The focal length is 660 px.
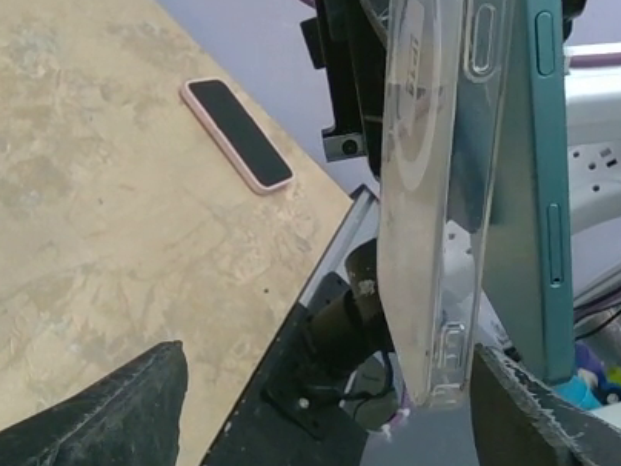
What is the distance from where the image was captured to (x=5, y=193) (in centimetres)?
51.5

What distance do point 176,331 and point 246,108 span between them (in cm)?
35.9

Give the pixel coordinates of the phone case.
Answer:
[438, 103]

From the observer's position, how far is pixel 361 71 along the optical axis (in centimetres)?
23.6

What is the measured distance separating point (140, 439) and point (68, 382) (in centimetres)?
37.4

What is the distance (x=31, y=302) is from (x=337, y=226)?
1.318 ft

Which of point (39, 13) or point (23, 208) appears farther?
point (39, 13)

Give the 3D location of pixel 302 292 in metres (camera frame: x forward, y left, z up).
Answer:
(0.681, 0.007, -0.062)

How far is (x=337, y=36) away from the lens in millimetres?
239

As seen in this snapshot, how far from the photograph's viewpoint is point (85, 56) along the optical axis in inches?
26.46

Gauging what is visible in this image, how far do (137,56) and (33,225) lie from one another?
0.931 ft

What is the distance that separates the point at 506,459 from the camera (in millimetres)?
107

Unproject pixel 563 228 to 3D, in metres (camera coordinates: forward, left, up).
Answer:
(0.139, -0.055, 0.001)

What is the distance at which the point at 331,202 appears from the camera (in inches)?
32.54

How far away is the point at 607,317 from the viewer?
82.1 cm

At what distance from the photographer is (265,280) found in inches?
25.88

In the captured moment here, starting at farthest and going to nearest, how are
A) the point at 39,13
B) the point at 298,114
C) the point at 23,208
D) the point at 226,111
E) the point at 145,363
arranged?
the point at 298,114
the point at 226,111
the point at 39,13
the point at 23,208
the point at 145,363

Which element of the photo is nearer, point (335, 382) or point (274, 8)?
point (335, 382)
